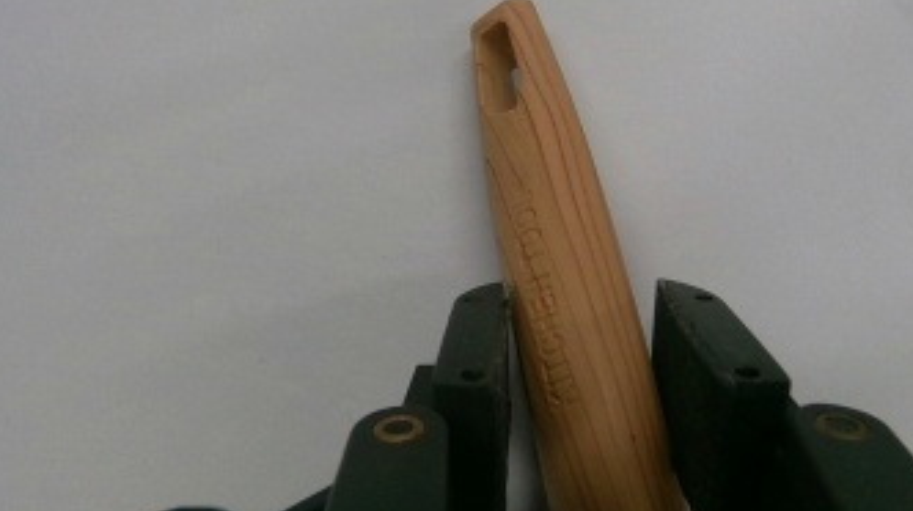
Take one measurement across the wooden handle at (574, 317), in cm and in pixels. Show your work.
Real size ≈ 1.8 cm
Edges: (518, 331), (633, 303)
Apparent size = √((633 − 518)² + (331 − 303)²) = 118 px
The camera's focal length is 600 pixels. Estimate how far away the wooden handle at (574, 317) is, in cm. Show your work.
Distance from the camera = focal length × real size ÷ apparent size = 600 × 1.8 ÷ 118 = 9.2 cm
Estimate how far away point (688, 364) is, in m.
0.080
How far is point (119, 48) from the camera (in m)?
0.130
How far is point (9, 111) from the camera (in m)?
0.125
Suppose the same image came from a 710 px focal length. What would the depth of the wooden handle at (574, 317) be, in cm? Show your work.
Distance from the camera = focal length × real size ÷ apparent size = 710 × 1.8 ÷ 118 = 10.8 cm
